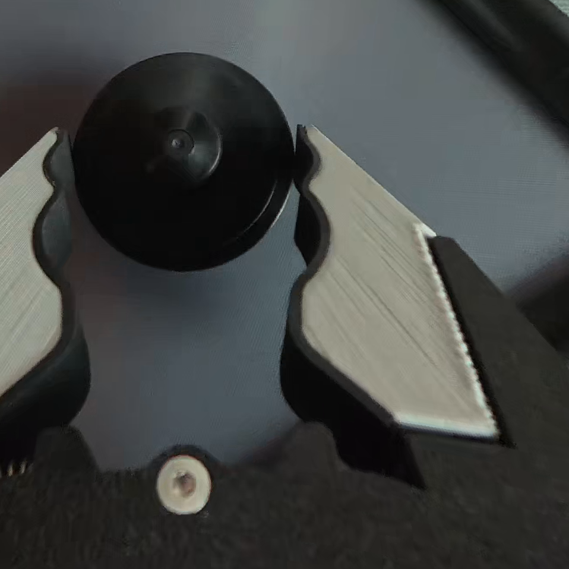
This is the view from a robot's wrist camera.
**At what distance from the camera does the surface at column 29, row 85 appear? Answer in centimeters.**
Looks like 17 cm.

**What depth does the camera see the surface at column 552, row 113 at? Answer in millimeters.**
Estimated at 173 mm.

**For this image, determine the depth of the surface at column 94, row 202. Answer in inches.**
Estimated at 5 in.

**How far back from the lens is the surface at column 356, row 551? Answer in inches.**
2 in from the camera.

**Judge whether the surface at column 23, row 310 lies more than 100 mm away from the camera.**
No.

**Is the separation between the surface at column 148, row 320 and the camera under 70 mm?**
No.

